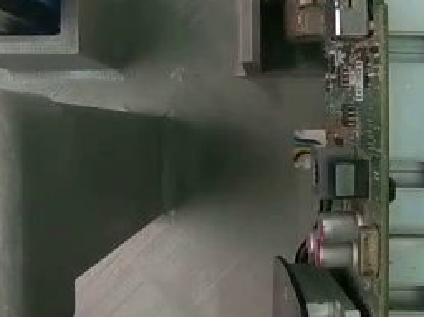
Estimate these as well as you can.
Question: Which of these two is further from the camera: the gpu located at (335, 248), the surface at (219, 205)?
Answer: The surface at (219, 205)

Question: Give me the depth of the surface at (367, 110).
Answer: About 12.7 centimeters

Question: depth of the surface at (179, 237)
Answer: About 20.4 centimeters

